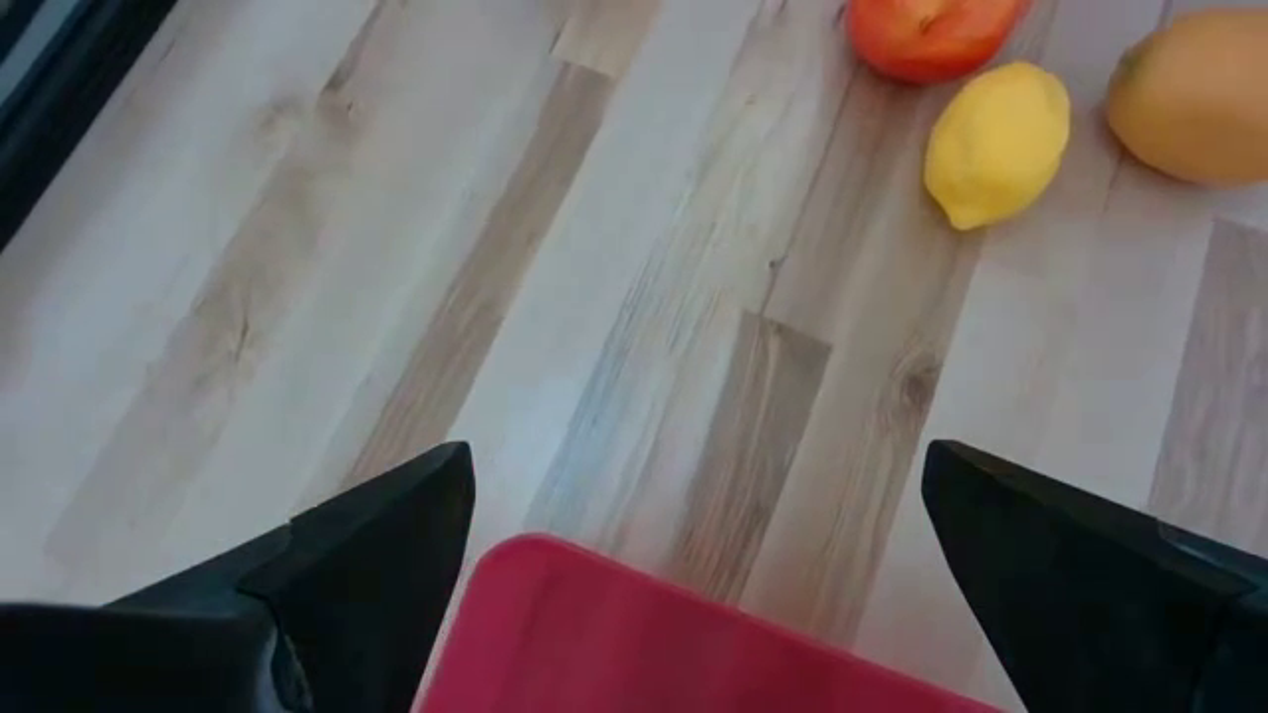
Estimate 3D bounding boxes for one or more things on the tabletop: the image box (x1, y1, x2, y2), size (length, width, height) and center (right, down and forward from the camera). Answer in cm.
1. yellow lemon: [923, 61, 1070, 230], [6.0, 4.6, 4.3], [14.2, -8.1, 26.0] cm

